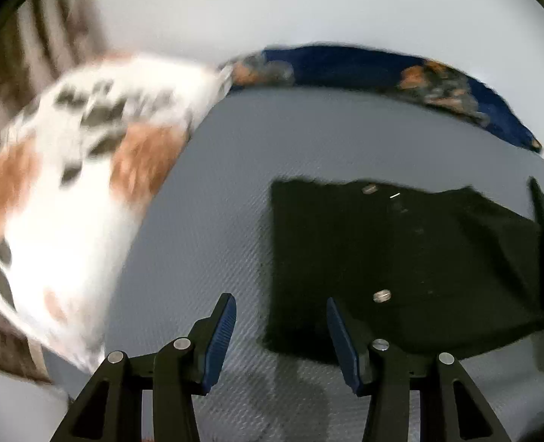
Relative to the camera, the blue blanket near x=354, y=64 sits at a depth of 403mm.
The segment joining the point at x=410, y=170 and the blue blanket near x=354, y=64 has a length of 285mm.
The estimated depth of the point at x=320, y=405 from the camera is 149mm.
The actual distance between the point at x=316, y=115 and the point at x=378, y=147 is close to 134mm.
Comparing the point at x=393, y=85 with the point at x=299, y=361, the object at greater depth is the point at x=393, y=85.
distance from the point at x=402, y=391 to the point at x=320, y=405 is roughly 146mm
